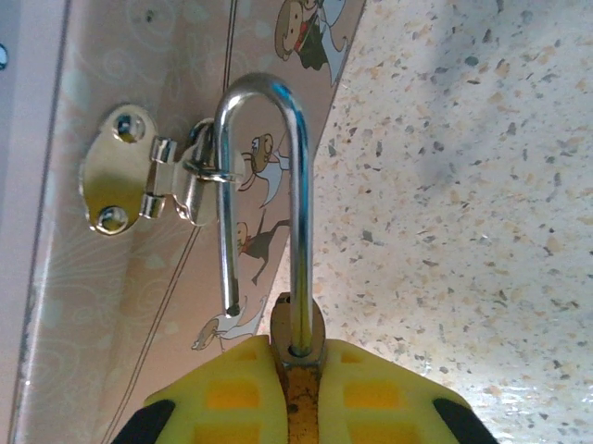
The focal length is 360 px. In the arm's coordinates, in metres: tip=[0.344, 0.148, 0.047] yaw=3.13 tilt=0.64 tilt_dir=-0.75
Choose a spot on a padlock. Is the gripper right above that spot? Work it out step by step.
Padlock: pixel (314, 329)
Going straight down, the gripper lands at: (353, 321)
Error right in the picture ≈ 0.008 m, ignoring height (the point only appears left of the landing spot because of the viewpoint)
Error up in the picture ≈ 0.012 m, ignoring height (the point only appears below the landing spot because of the viewpoint)
Picture right, in the arm's axes = (cos(yaw), sin(yaw)) = (cos(3.13), sin(3.13)) = (-1.000, 0.012)
Picture up, in the arm's axes = (-sin(yaw), cos(yaw)) = (-0.012, -1.000)
Move = error right · picture right + error up · picture up = 0.008 · (-1.000, 0.012) + 0.012 · (-0.012, -1.000) = (-0.008, -0.012) m
New position = tip + move = (0.344, 0.148) + (-0.008, -0.012) = (0.336, 0.136) m
Length of the move = √((-0.008)² + (-0.012)²) = 0.014 m
Lined up (within 0.02 m)? 0.014 < 0.02, so yes
